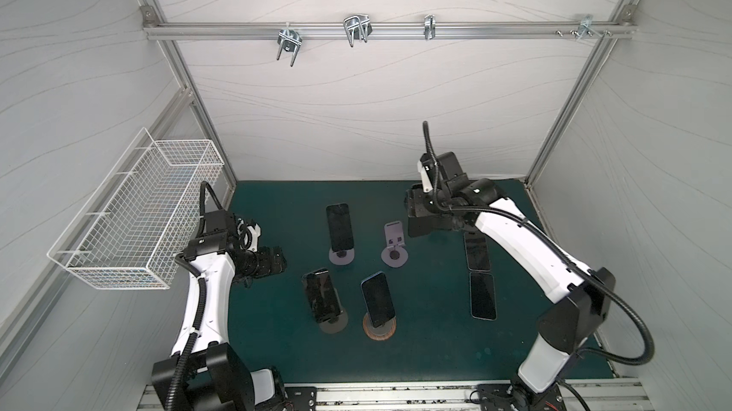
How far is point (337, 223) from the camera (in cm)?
95.4
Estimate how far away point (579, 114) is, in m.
1.015
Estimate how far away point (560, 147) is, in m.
1.115
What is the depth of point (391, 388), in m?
0.784
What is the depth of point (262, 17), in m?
0.825
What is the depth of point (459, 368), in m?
0.817
